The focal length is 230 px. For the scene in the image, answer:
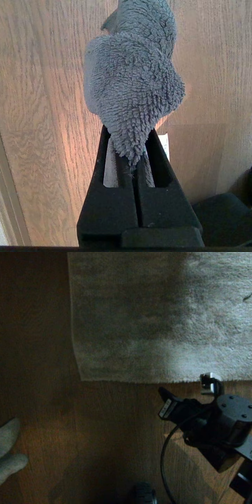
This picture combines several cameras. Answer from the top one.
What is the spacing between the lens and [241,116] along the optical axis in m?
0.505

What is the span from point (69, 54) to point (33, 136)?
0.194m

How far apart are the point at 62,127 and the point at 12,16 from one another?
226 mm

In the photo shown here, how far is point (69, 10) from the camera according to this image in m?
0.395

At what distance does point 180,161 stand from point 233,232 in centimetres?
19.3

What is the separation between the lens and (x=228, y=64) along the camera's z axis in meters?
0.459

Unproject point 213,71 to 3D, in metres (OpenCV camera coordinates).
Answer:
(0.170, -0.106, 0.463)

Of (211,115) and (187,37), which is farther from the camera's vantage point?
(211,115)

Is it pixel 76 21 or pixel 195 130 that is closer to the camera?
pixel 76 21

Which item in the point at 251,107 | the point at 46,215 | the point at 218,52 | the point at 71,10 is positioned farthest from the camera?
the point at 46,215

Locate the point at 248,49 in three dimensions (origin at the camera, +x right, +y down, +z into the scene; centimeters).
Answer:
(22.9, -14.3, 44.9)

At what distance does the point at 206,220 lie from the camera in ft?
1.505

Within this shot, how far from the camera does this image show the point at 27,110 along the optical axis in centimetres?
46.0

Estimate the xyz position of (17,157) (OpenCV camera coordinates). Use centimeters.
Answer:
(-24.6, 7.2, 50.0)

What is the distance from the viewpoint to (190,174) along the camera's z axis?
1.822 feet

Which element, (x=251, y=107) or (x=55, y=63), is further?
(x=251, y=107)

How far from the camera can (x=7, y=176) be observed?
1.643ft

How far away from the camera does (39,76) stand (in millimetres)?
434

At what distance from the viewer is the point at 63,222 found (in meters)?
0.584

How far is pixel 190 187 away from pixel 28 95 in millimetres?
429

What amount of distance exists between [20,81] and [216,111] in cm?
40.4

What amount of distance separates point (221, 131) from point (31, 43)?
1.405 feet

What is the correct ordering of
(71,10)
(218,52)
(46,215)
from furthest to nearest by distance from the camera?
(46,215) > (218,52) > (71,10)
